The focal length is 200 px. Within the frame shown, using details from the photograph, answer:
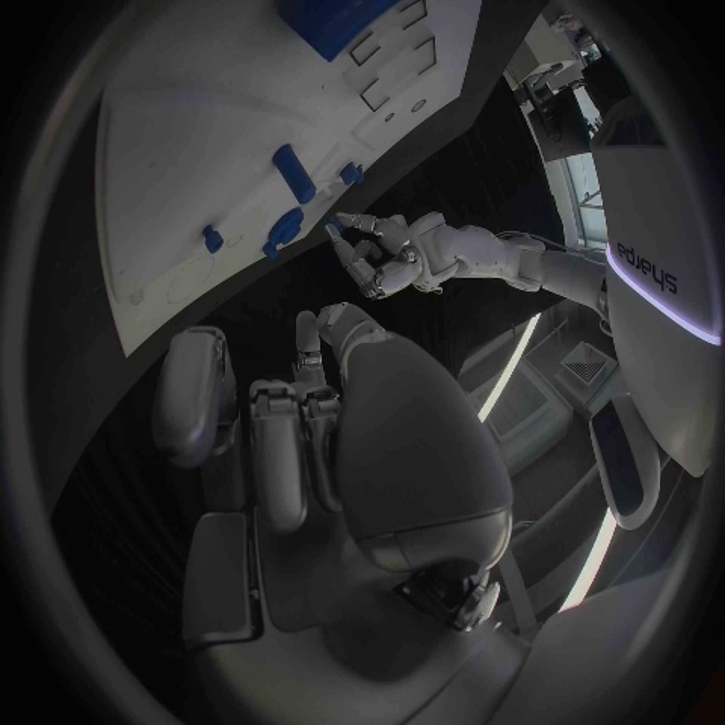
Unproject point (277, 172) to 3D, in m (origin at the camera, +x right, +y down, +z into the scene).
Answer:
(-0.065, -0.123, 0.131)

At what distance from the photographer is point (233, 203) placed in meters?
0.119

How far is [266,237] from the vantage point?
10.01 inches

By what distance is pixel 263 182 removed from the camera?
0.128 meters

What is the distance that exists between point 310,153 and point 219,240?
0.374ft

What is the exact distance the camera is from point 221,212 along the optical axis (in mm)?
114

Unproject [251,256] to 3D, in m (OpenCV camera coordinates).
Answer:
(-0.158, -0.126, 0.264)

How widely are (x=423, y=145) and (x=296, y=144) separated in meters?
0.462

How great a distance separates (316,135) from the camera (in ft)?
0.400

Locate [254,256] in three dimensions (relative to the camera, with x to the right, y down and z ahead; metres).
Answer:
(-0.158, -0.130, 0.273)

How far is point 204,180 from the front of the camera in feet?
0.254

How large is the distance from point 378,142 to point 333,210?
194 millimetres

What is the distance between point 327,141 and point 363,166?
0.494ft

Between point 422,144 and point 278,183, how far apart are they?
1.423 ft

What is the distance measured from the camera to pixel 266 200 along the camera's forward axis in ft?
0.525

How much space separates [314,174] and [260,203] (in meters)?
0.083

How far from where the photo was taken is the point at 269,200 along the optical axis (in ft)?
0.543

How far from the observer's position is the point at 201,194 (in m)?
0.083
